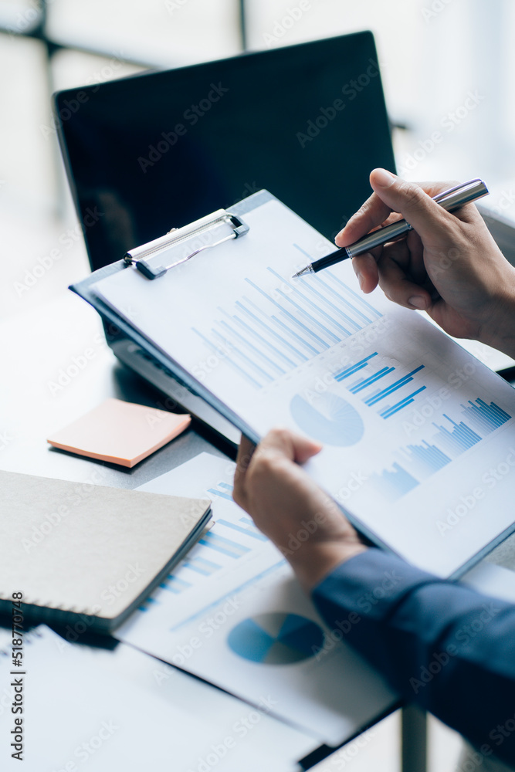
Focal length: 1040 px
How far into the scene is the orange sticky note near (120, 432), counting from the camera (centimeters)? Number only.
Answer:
79.0
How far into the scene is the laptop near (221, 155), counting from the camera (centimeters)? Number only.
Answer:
86.1
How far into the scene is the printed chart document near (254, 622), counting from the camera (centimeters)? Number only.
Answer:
62.5
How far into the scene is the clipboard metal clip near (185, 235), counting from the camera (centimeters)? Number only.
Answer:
75.2
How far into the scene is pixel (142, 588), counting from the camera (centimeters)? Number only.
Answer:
63.1
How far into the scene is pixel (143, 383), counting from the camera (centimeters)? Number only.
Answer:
86.0
